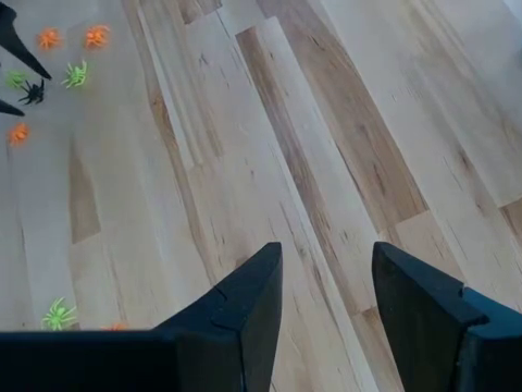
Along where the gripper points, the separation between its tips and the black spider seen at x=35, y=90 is 30.3 cm.
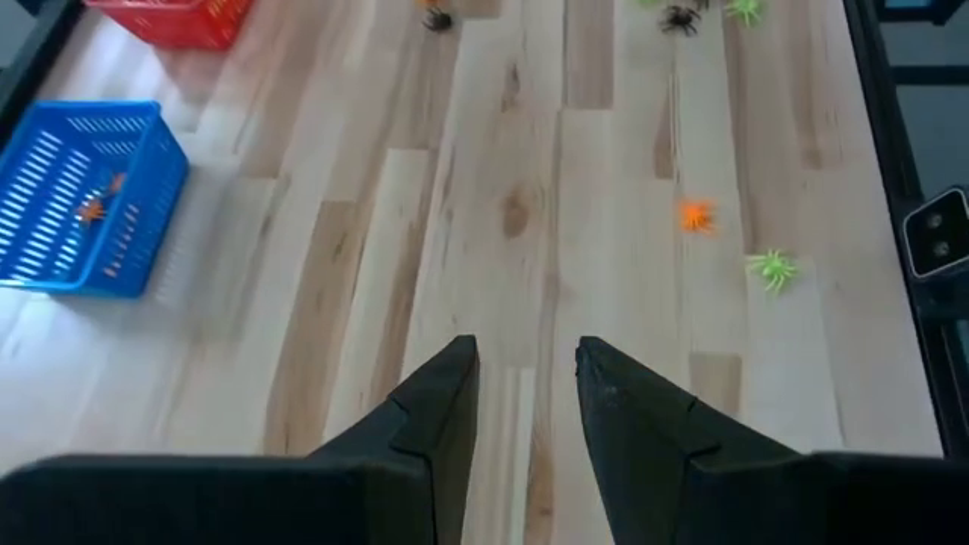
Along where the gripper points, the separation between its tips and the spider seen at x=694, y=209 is 24.3 cm.
